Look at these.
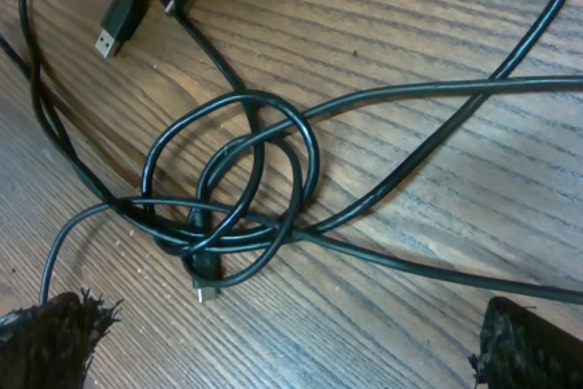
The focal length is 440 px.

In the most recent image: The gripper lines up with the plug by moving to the left.
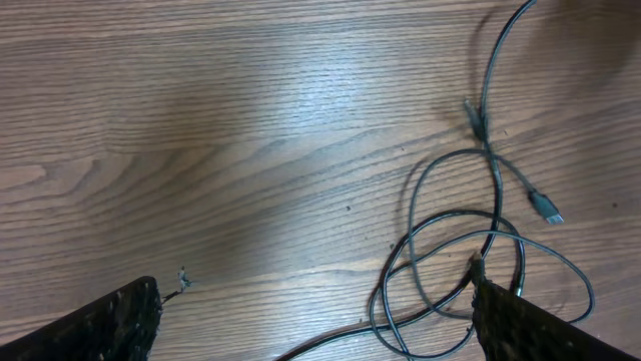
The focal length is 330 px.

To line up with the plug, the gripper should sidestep right.
